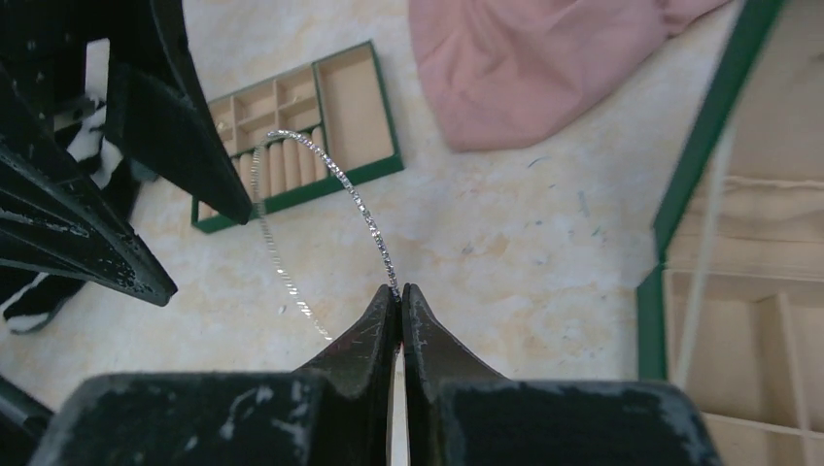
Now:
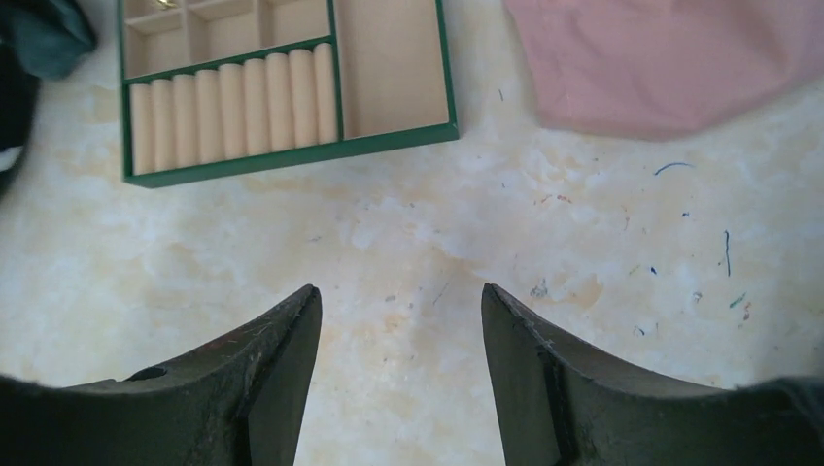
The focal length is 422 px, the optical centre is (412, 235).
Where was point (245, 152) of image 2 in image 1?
[269, 195]
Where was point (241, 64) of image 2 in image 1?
[267, 147]
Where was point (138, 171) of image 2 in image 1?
[200, 218]
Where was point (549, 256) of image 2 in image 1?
[470, 227]
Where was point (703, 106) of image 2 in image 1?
[543, 121]
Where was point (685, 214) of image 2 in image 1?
[552, 186]
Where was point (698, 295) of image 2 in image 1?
[571, 232]
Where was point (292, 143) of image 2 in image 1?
[299, 184]
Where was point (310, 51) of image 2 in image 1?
[309, 133]
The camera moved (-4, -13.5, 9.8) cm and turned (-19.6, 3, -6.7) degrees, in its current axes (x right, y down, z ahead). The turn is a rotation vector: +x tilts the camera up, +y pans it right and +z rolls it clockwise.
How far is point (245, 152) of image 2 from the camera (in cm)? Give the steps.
In image 1: (269, 195)
Lens distortion: small
Corrected for the turn = (269, 195) rotated by (19.6, -3, 6.7) degrees = (242, 15)
Shift in y = 15 - 152 = -137 px
Pixels from centre = 15 - 235 = -220 px
Depth = (focal length * move down - pixels from centre * move ahead) / shift = (422 * (-13.5) - (-220) * 9.8) / (-137) = (-5697 - (-2156)) / (-137) = -3541 / (-137) = 25.8 cm
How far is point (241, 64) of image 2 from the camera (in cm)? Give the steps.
In image 1: (267, 147)
Lens distortion: small
Corrected for the turn = (267, 147) rotated by (19.6, -3, 6.7) degrees = (239, -48)
Shift in y = -48 - 64 = -112 px
Pixels from centre = -48 - 235 = -283 px
Depth = (focal length * move down - pixels from centre * move ahead) / shift = (422 * (-13.5) - (-283) * 9.8) / (-112) = (-5697 - (-2773.4)) / (-112) = -2923.6 / (-112) = 26.1 cm
